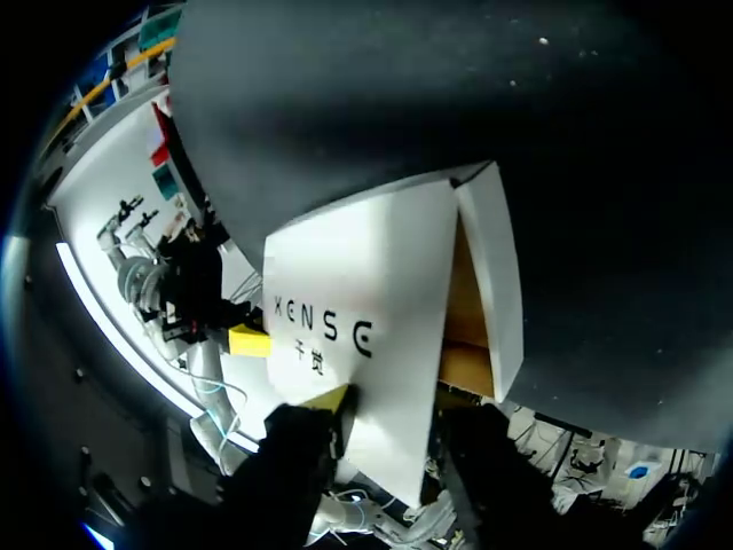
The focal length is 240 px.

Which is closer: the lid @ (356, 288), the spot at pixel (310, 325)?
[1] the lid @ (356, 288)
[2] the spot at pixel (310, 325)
1
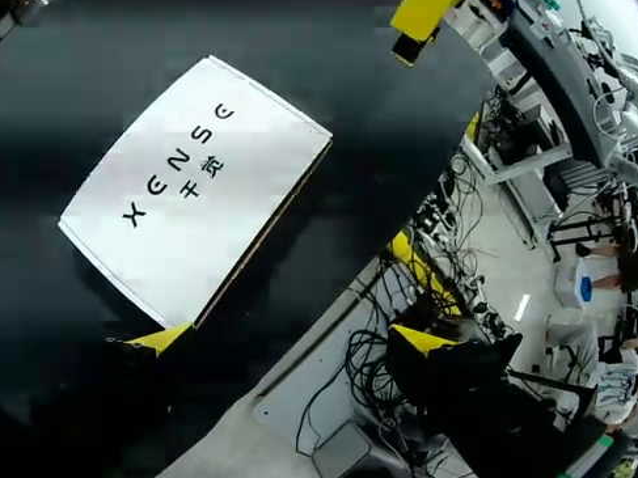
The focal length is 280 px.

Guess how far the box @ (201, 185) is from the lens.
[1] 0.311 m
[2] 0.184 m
2
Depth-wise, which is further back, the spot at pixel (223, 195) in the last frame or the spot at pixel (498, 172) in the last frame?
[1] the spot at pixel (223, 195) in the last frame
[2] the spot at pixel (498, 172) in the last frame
2
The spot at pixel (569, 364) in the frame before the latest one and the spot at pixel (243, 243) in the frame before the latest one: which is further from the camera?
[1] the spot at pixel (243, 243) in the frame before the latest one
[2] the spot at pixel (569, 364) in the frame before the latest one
1
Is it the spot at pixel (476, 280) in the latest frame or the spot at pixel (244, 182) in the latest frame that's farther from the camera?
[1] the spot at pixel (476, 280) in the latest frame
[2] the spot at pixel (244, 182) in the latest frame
1
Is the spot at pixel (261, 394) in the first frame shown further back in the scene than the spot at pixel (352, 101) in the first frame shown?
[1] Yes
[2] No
1
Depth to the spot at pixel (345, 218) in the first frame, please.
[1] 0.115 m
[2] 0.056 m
1
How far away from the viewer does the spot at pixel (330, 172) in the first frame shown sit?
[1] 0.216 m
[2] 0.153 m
2
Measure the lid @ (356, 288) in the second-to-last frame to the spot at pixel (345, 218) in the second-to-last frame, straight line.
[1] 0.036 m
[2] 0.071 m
1
